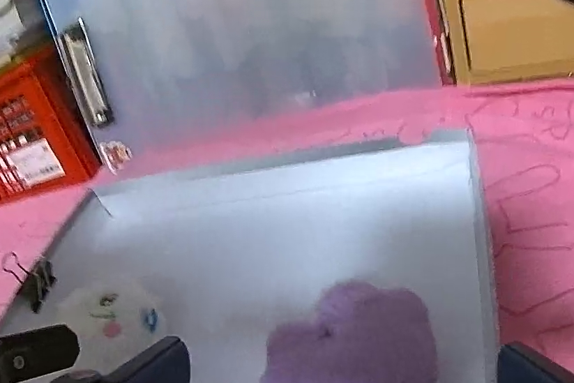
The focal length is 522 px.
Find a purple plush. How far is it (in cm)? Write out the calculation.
Location: (351, 358)
Edges: (263, 372), (436, 347)
Size in pixels = sqrt((436 - 263)**2 + (372 - 347)**2) = 175 px
Physical size ~ 7.4 cm
Distance = focal length * physical size / size in pixels = 522 * 7.4 / 175 = 22.1 cm
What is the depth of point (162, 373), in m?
0.110
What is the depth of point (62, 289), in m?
0.329
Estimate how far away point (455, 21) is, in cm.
41.0
